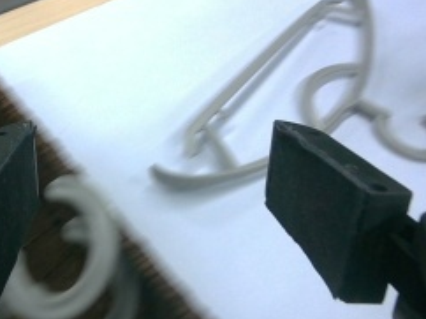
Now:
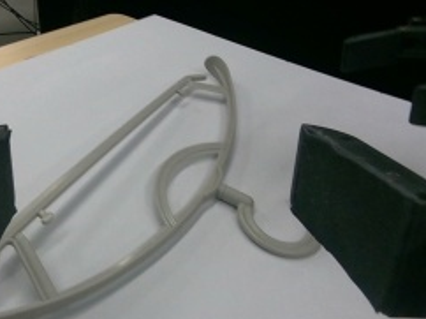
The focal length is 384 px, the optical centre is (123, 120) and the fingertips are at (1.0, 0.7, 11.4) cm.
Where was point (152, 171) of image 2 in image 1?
[295, 86]
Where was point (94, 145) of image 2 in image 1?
[243, 61]
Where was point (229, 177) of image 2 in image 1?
[367, 92]
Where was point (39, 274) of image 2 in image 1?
[226, 152]
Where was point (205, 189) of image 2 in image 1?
[344, 102]
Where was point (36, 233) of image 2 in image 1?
[216, 124]
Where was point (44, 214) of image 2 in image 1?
[221, 111]
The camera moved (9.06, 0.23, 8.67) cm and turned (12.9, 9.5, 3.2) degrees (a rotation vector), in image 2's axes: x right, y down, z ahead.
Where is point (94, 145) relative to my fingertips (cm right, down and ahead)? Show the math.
In image 1: (243, 61)
Lens distortion: small
With the camera's turn undone = (243, 61) rotated by (-12.9, -9.5, -3.2) degrees = (174, 144)
Parallax in x = 174 - 94 = 80 px
Pixels from centre = 174 - 123 = 51 px
Depth = (focal length * move right - pixels from centre * move ahead) / parallax = (384 * 9.06 - 51 * 8.67) / 80 = (3479.04 - 442.17) / 80 = 3036.87 / 80 = 38.0 cm
Right of the camera = (x - centre x) * depth / focal length = (94 - 123) * 38.0 / 384 = -2.9 cm
Down from the camera = (y - centre y) * depth / focal length = (145 - 120) * 38.0 / 384 = 2.5 cm
Offset = (right, down, depth) - fingertips = (-2.9, 2.5, 38.0) - (1.0, 0.7, 11.4) = (-3.9, 1.8, 26.6) cm
Would closing now pinch that exact spot? no
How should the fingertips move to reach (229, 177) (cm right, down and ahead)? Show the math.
In image 1: (367, 92)
Lens distortion: small
With the camera's turn undone = (367, 92) rotated by (-12.9, -9.5, -3.2) degrees = (287, 167)
Parallax in x = 287 - 229 = 58 px
Pixels from centre = 287 - 123 = 164 px
Depth = (focal length * move right - pixels from centre * move ahead) / parallax = (384 * 9.06 - 164 * 8.67) / 58 = (3479.04 - 1421.88) / 58 = 2057.16 / 58 = 35.5 cm
Right of the camera = (x - centre x) * depth / focal length = (229 - 123) * 35.5 / 384 = 9.8 cm
Down from the camera = (y - centre y) * depth / focal length = (177 - 120) * 35.5 / 384 = 5.3 cm
Offset = (right, down, depth) - fingertips = (9.8, 5.3, 35.5) - (1.0, 0.7, 11.4) = (8.8, 4.6, 24.1) cm
Would closing now pinch that exact spot? no
